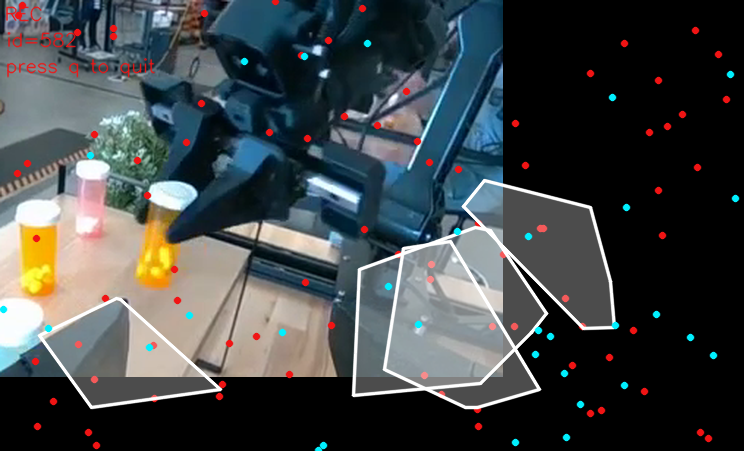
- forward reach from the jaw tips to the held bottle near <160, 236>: 0.186 m
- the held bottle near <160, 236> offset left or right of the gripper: left by 0.032 m
